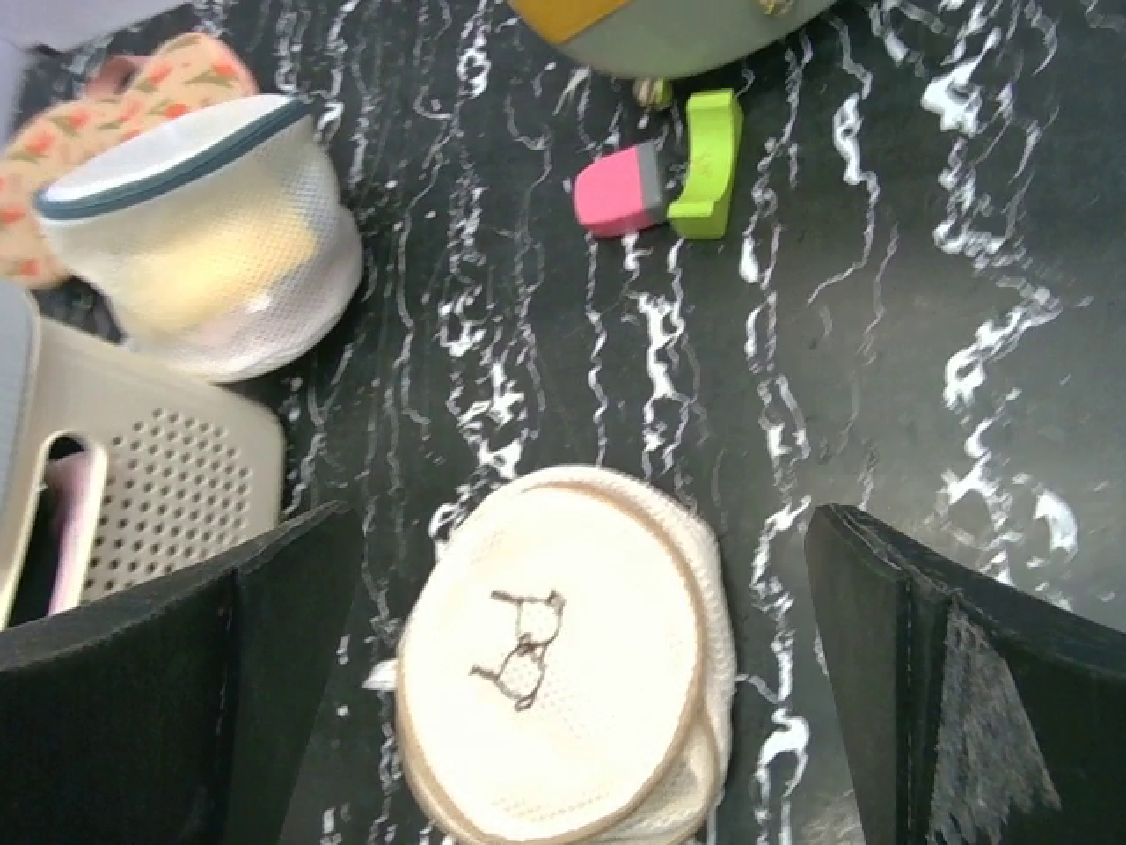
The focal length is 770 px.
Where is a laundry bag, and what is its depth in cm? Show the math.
Position in the image: (563, 659)
Opposite edges: (398, 655), (734, 655)
Apparent size = 734 − 398 = 336 px
True size ≈ 16.7 cm
Distance = focal length × true size ÷ apparent size = 770 × 16.7 ÷ 336 = 38.3 cm
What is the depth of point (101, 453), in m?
0.368
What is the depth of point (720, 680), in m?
0.337
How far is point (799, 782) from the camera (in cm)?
33.7
